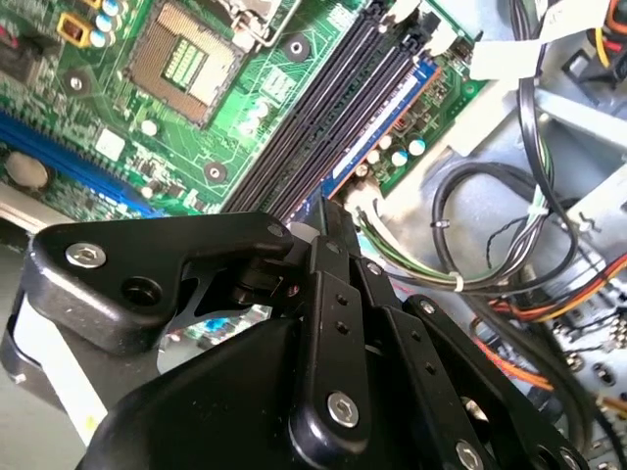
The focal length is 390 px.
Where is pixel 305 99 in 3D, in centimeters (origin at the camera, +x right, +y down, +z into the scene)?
(-0.3, -6.3, 18.0)

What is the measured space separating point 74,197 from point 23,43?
0.077m

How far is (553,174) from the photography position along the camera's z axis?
0.568ft

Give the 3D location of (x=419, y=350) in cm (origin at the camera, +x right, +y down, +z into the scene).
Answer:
(2.4, 2.6, 8.6)

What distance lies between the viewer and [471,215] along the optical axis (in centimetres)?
22.9

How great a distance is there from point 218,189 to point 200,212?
0.063ft

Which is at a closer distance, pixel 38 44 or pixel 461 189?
pixel 38 44

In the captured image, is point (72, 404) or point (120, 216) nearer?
point (72, 404)

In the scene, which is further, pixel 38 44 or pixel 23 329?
pixel 38 44

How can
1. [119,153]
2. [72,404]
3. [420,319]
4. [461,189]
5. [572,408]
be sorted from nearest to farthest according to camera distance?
[72,404]
[420,319]
[572,408]
[119,153]
[461,189]

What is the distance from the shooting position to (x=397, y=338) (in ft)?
0.289

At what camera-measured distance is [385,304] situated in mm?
105

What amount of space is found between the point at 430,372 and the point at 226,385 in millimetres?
43

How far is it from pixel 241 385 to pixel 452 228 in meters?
0.195

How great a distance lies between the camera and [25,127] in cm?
19.3

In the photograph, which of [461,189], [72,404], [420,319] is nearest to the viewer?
[72,404]

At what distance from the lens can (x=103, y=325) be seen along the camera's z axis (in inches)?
2.60

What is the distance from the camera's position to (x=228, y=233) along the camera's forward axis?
99 mm

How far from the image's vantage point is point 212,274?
0.096 m

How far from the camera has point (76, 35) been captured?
16.8 cm

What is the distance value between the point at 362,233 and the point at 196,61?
112mm

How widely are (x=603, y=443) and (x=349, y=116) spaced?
21.1 centimetres

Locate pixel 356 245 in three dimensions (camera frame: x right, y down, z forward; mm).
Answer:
(15, 4, 130)
